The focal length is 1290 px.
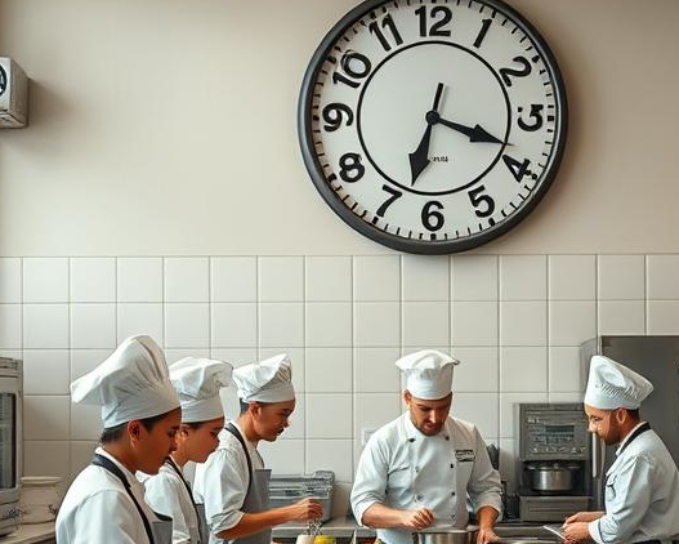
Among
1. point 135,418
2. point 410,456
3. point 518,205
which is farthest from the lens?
point 518,205

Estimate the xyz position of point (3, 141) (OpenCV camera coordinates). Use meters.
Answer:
(-1.61, -0.62, 6.32)

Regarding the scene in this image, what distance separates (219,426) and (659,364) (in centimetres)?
228

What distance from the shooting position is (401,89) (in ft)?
20.3

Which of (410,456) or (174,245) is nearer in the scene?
(410,456)

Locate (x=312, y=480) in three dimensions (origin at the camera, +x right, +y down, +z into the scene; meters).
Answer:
(-0.12, 0.95, 5.86)

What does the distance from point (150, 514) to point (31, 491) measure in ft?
8.94

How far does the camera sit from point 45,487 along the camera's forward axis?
18.9 feet

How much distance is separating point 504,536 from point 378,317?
50.0 inches

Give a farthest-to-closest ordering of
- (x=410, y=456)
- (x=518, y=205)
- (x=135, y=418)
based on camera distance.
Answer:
1. (x=518, y=205)
2. (x=410, y=456)
3. (x=135, y=418)

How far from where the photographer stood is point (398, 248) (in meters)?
6.10

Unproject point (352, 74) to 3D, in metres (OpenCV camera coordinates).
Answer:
(0.06, -0.94, 6.20)

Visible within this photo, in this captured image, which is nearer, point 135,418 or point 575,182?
point 135,418

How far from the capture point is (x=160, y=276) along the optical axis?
6237 millimetres

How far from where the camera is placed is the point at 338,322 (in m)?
6.16

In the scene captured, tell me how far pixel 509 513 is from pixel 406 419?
2.99 ft

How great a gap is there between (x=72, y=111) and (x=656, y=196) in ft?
9.30

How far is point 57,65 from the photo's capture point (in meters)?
6.33

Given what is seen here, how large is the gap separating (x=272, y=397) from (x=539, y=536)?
1.33 meters

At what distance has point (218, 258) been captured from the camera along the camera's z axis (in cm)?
623

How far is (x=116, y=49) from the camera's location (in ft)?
20.8

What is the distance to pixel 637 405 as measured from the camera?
15.7 ft

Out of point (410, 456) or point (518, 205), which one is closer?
point (410, 456)
